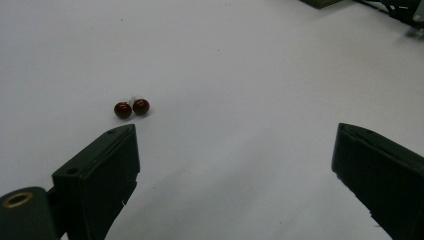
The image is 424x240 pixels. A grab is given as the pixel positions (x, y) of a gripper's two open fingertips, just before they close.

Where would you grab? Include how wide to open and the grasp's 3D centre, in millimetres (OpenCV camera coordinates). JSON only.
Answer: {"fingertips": [[128, 97], [139, 129]], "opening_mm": 31, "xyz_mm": [-55, -5, 153]}

